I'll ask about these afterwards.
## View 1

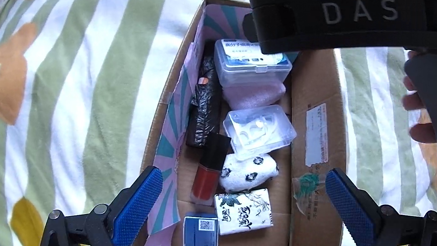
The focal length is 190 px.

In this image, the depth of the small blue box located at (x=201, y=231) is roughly 0.166 m.
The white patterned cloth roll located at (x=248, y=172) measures 0.035 m across.
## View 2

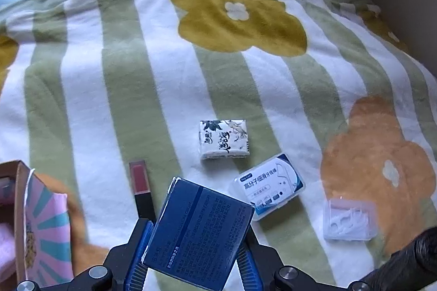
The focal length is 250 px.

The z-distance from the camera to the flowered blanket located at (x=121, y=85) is 0.346 m.
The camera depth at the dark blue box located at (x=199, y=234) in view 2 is 0.098 m.
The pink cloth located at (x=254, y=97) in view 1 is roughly 0.030 m across.
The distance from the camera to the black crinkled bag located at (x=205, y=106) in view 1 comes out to 0.231 m.
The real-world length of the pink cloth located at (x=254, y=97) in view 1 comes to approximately 0.083 m.
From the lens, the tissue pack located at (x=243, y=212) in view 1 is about 0.196 m away.
